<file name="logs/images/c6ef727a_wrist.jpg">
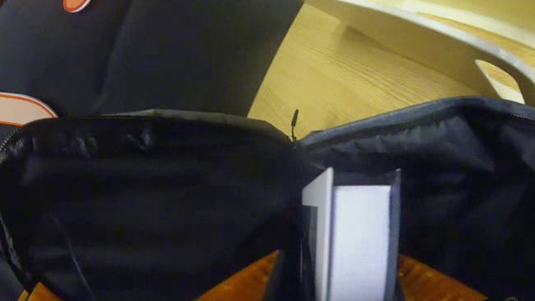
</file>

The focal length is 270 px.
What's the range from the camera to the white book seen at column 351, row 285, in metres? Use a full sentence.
The z-distance from the camera to the white book seen at column 351, row 285 is 0.081 metres.

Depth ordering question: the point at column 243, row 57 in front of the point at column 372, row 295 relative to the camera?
No

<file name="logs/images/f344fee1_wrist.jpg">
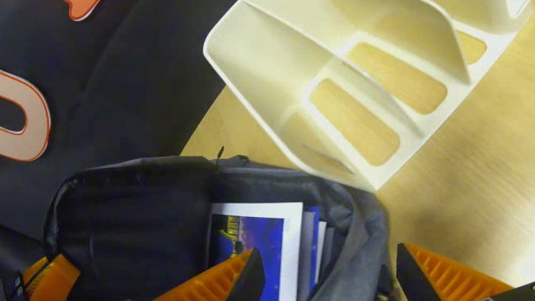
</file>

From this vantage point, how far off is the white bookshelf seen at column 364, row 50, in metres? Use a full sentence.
The white bookshelf seen at column 364, row 50 sits 0.335 metres from the camera.

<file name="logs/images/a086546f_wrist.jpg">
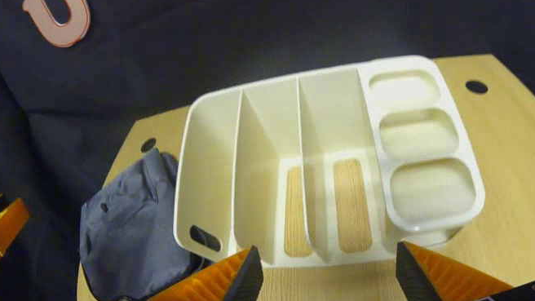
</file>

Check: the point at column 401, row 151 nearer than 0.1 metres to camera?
No

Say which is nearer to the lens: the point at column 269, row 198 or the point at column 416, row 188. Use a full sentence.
Of the point at column 269, row 198 and the point at column 416, row 188, the lower depth value goes to the point at column 416, row 188.

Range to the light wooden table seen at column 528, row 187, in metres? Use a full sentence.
Measured from the camera, the light wooden table seen at column 528, row 187 is 0.246 metres away.

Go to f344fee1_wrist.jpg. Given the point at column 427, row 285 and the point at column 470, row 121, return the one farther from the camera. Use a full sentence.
Of the point at column 427, row 285 and the point at column 470, row 121, the more distant from the viewpoint is the point at column 470, row 121.

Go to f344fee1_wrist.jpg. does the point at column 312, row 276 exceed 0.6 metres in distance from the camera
No

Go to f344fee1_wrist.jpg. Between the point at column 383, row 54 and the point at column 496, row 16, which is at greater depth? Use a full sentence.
For the point at column 383, row 54 versus the point at column 496, row 16, the deeper object is the point at column 383, row 54.

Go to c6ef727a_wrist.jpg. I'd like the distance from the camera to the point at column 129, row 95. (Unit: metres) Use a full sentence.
Looking through the camera, the point at column 129, row 95 is about 0.440 metres away.

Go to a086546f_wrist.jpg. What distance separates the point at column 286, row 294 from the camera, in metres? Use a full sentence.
The point at column 286, row 294 sits 0.324 metres from the camera.

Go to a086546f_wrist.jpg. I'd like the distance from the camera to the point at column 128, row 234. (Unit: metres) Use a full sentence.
The camera sees the point at column 128, row 234 at a depth of 0.460 metres.

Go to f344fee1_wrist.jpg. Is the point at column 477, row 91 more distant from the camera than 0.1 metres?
Yes

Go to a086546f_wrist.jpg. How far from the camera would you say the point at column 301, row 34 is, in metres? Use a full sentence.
The point at column 301, row 34 lies at roughly 0.525 metres from the camera.

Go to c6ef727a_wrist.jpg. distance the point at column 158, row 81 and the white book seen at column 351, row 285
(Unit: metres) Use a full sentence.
The estimated distance from the white book seen at column 351, row 285 to the point at column 158, row 81 is 0.486 metres.

